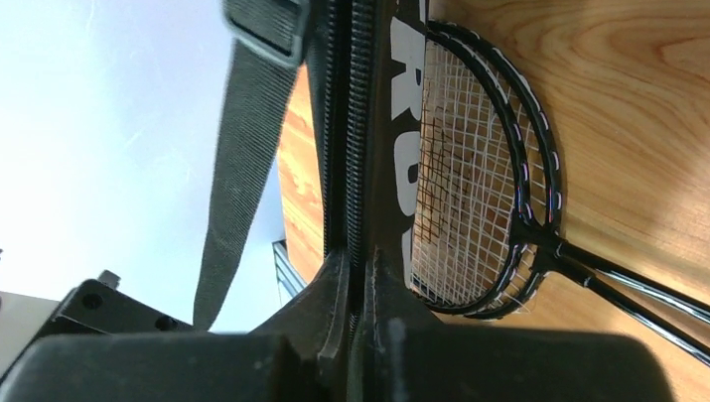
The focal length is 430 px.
- Camera-to-surface at (x=490, y=311) range? Measure in cm. No need to be exact. Number only.
= 27
- Give me the range from the camera to the surface at (x=690, y=386). Measure in cm. No need to be exact. Number only.
= 18
- please estimate depth for the surface at (x=346, y=328)
Measure in cm. No need to be exact. Number only.
= 8
- Is it the surface at (x=154, y=223) or the surface at (x=166, y=48) that's closer to the camera?
= surface at (x=166, y=48)
- Of the surface at (x=451, y=149) and the surface at (x=400, y=287), which has the smaller depth?
= surface at (x=400, y=287)
- what's the real distance the surface at (x=400, y=287) to the surface at (x=451, y=149)
Measure in cm. No need to be exact. Number only.
= 18
